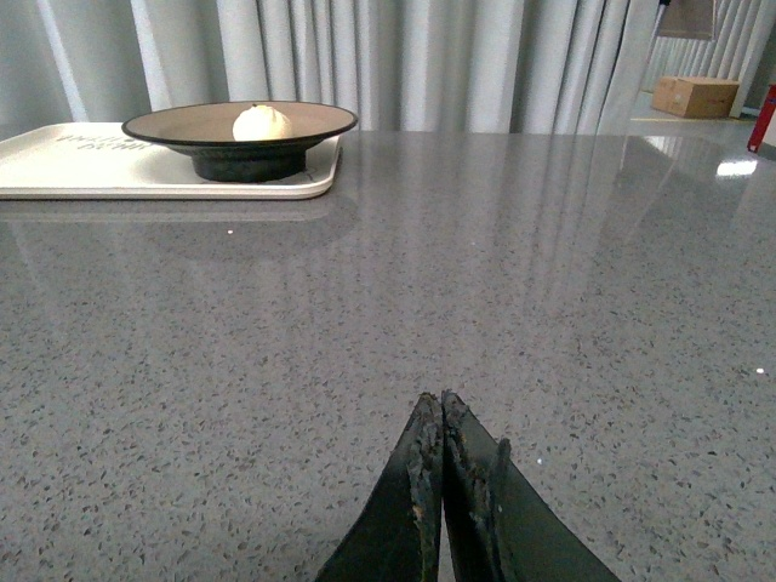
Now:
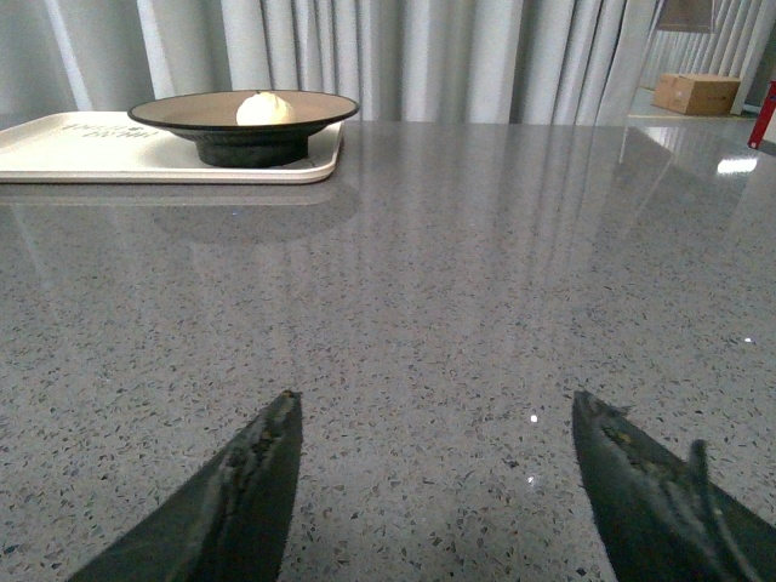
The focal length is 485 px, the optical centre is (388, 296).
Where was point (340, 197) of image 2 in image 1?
[338, 213]
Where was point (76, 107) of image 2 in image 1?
[72, 117]
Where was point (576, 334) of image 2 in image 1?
[582, 364]
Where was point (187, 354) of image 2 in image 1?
[178, 389]
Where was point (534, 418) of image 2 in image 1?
[539, 461]
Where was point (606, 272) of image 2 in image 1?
[611, 295]
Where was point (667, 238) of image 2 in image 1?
[673, 257]
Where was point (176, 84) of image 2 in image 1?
[172, 94]
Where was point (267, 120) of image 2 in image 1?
[264, 135]
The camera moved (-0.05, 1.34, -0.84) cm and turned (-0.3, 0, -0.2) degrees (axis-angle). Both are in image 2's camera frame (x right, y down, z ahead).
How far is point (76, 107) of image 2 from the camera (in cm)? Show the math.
Same point in image 1: (72, 117)
Lens distortion: small
With the camera's turn undone = (72, 117) rotated by (0.3, 0, 0.2) degrees = (72, 113)
Parallax in y = 113 - 107 = 6 px, too small to triangulate
Estimated depth ~ 71.7 cm
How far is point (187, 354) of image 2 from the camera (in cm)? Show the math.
Same point in image 1: (178, 389)
Lens distortion: small
With the camera's turn undone = (178, 389) rotated by (0.3, 0, 0.2) degrees = (178, 386)
Parallax in y = 386 - 354 = 32 px
Pixels from centre = 386 - 296 = 90 px
Depth = (focal length * move down - pixels from centre * move ahead) / parallax = (485 * 1.34 - 90 * (-0.84)) / 32 = (649.9 - (-75.6)) / 32 = 725.5 / 32 = 22.7 cm
